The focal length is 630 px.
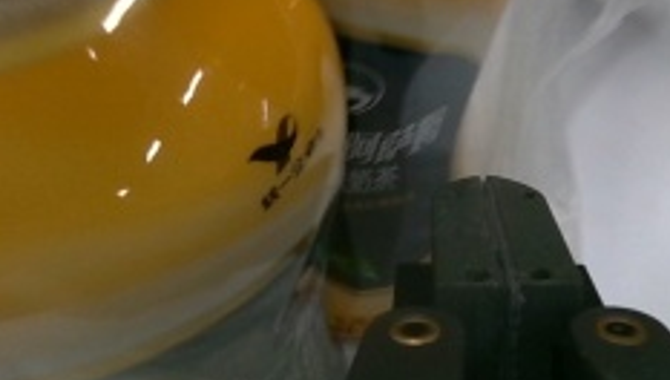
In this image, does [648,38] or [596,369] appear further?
[648,38]

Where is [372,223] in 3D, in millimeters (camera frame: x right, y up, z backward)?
(9, -7, -137)

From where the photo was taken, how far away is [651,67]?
242mm

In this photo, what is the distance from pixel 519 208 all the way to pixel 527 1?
0.197 meters

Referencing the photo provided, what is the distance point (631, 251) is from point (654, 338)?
0.141 m

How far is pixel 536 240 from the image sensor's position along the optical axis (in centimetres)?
8.5

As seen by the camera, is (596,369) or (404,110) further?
(404,110)

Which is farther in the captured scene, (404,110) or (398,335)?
(404,110)

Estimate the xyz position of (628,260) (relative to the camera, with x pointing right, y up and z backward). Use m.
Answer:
(0.094, -0.023, -0.190)

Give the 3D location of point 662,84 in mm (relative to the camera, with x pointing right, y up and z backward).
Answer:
(132, 42, -236)

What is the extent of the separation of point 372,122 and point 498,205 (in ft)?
0.091

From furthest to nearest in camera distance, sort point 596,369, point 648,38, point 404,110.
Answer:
point 648,38 > point 404,110 > point 596,369

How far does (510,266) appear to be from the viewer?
80 millimetres

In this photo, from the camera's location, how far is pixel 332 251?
5.80 inches

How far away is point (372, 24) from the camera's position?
3.68 inches

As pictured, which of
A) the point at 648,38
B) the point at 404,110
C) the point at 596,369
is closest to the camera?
the point at 596,369

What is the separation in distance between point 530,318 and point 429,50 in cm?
4.7

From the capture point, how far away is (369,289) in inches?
6.07

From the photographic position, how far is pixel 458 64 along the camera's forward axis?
0.107m

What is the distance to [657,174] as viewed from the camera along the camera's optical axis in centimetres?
20.9

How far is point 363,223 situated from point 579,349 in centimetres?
7.6

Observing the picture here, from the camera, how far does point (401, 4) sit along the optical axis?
9.1 cm

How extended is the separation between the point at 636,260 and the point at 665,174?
0.133 ft
